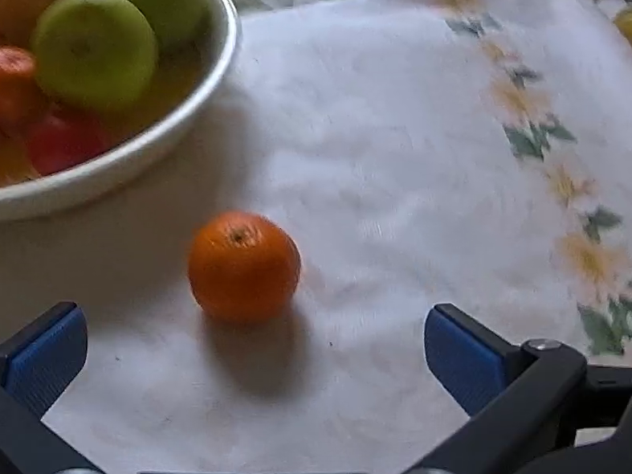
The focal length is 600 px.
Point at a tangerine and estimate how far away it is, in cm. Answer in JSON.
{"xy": [245, 268], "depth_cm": 18.0}
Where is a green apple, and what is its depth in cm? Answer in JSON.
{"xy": [93, 43], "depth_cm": 22.0}
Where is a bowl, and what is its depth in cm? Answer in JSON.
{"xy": [58, 192], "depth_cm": 19.7}
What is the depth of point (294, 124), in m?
0.263
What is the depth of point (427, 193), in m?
0.233
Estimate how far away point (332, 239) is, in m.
0.218
